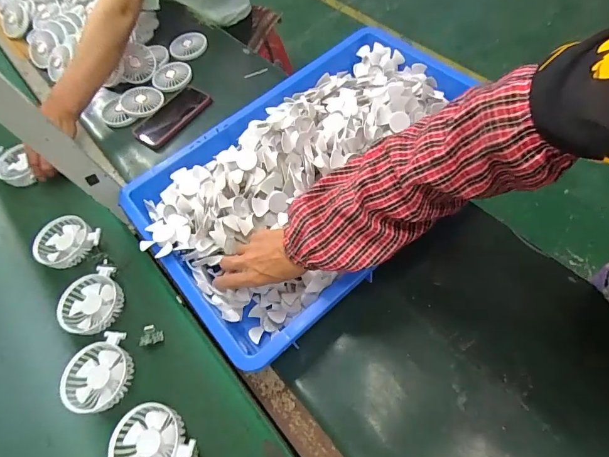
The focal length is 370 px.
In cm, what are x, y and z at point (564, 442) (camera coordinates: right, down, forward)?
(30.1, 24.7, 39.9)

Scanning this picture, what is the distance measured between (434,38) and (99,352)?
1.941 metres

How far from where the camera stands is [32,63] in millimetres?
931

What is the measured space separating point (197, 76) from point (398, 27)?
137.9cm

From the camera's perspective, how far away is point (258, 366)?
438 mm

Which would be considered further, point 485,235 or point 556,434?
point 485,235

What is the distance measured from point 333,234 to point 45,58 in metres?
0.903

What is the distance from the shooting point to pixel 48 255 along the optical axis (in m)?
0.649

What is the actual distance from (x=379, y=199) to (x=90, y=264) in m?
0.488

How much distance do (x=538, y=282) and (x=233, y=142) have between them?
21.04 inches

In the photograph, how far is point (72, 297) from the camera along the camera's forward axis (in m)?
0.595

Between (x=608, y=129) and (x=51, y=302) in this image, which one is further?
(x=51, y=302)

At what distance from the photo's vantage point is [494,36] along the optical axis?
1786 mm

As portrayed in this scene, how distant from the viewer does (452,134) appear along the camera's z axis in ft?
1.012

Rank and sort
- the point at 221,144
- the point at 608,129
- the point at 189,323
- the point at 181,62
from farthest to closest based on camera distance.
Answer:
the point at 181,62 → the point at 221,144 → the point at 189,323 → the point at 608,129

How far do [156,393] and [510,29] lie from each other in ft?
6.933

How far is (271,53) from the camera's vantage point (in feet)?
4.496

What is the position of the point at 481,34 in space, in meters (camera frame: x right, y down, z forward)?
(0.885, -0.964, 1.800)

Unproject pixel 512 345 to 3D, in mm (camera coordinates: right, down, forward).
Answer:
(279, 157, 470)

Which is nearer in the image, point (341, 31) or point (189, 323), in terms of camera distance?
point (189, 323)

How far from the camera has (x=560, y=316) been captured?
0.475 meters

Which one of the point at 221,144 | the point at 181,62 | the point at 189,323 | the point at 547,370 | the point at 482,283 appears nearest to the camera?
the point at 547,370

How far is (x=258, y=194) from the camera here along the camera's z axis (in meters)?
0.544
